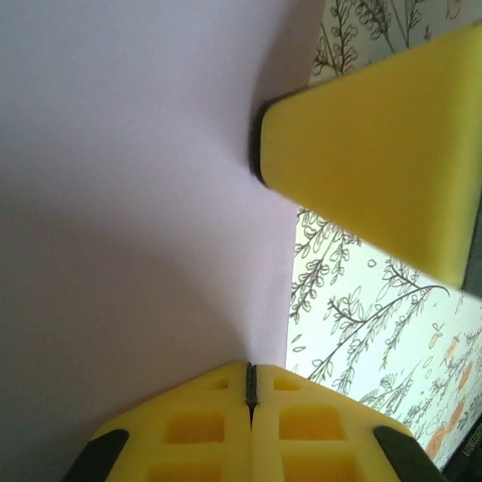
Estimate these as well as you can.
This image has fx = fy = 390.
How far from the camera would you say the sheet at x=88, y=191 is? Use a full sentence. The estimated depth of the sheet at x=88, y=191 from the camera is 5.7 cm.
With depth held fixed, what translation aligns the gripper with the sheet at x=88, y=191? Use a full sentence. The sideways and vertical offset from the gripper's axis to the sheet at x=88, y=191 is 2.4 cm to the left and 5.4 cm up.
